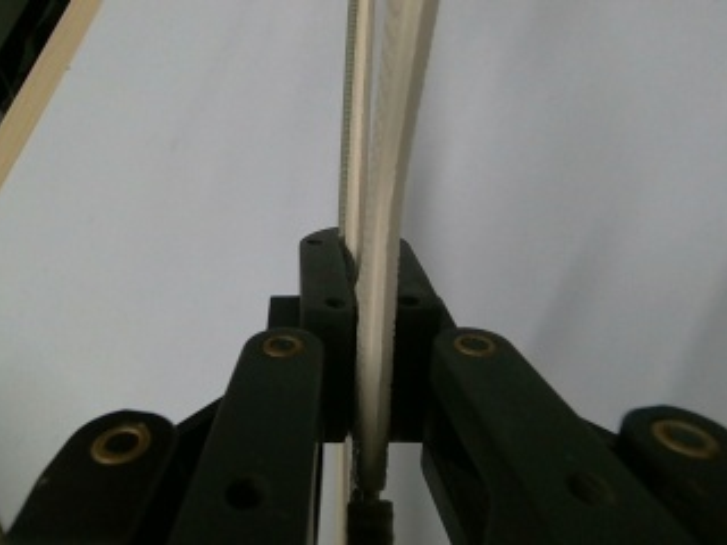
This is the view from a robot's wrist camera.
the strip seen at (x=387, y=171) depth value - 2.9 in.
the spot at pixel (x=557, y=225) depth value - 6.3 in.
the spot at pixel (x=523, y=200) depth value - 6.6 in.
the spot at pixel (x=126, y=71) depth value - 11.3 in.
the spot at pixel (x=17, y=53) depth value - 63.1 in.
